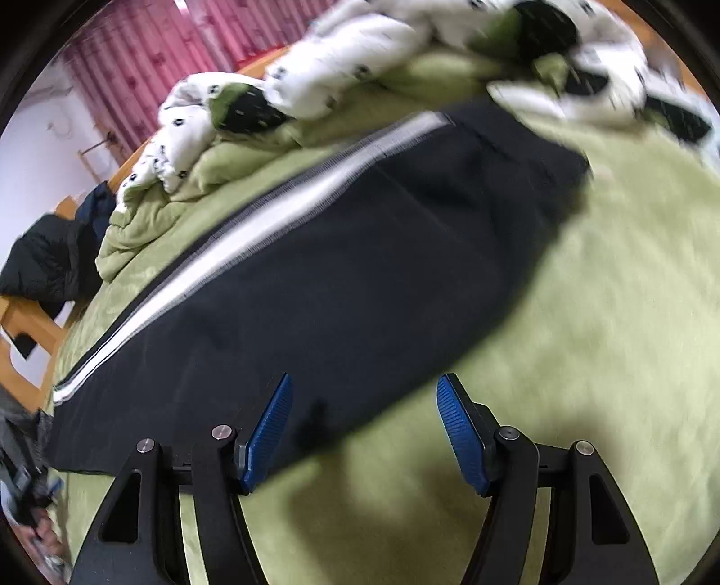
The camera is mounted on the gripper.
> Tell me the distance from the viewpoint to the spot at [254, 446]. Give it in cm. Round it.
around 7 centimetres
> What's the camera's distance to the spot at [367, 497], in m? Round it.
around 0.11 metres
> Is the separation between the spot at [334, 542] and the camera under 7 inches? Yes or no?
yes
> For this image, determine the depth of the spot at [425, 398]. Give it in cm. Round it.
around 13 centimetres
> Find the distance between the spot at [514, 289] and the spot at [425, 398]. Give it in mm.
around 81 millimetres
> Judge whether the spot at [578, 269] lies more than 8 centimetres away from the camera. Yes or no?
yes
